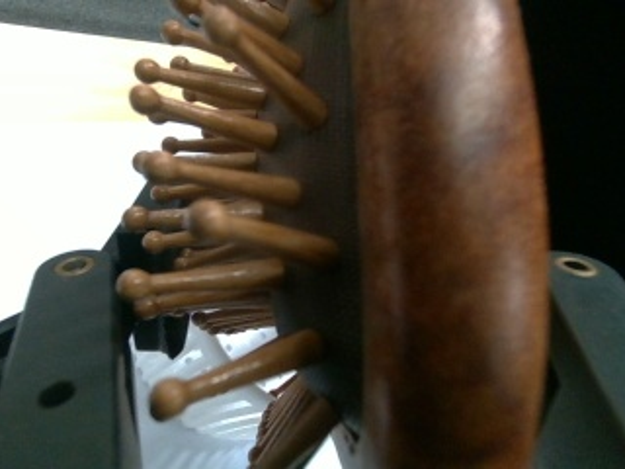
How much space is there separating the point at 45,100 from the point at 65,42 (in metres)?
0.063

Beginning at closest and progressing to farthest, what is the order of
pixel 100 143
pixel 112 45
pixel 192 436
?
pixel 192 436
pixel 100 143
pixel 112 45

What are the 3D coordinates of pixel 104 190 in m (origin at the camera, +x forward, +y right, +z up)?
(0.223, -0.114, 0.024)

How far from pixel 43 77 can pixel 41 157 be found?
0.076 meters

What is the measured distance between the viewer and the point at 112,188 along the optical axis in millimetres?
227

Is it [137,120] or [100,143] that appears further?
[137,120]

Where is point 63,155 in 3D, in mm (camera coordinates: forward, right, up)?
(218, -135, 43)

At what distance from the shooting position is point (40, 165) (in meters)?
0.208

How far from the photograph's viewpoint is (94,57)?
0.285 meters

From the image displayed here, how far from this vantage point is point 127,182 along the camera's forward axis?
0.769ft

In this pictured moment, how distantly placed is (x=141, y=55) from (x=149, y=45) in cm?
1.6

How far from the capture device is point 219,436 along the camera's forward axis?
0.196 meters

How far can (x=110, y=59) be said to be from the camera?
29.3 cm

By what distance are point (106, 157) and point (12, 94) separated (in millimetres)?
68

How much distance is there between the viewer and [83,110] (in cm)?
25.4

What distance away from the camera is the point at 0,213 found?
18.5 centimetres

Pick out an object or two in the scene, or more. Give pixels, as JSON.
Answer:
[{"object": "wooden hairbrush", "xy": [434, 243]}]

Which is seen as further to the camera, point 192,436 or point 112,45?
point 112,45
